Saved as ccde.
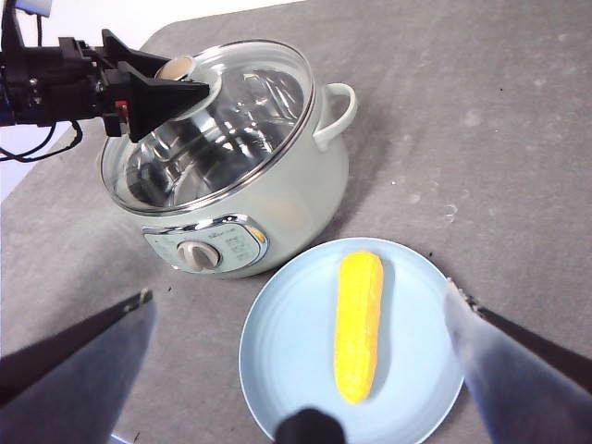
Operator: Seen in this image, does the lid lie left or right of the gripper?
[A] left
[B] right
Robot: A
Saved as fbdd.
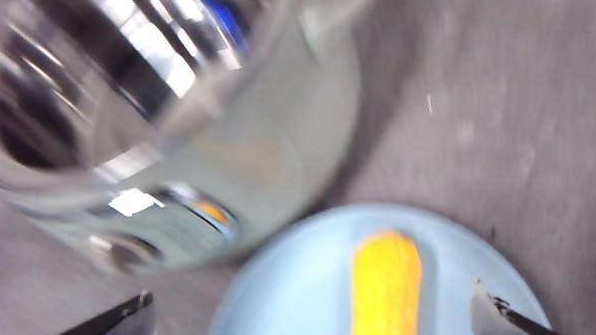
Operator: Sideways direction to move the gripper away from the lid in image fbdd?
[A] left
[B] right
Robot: B
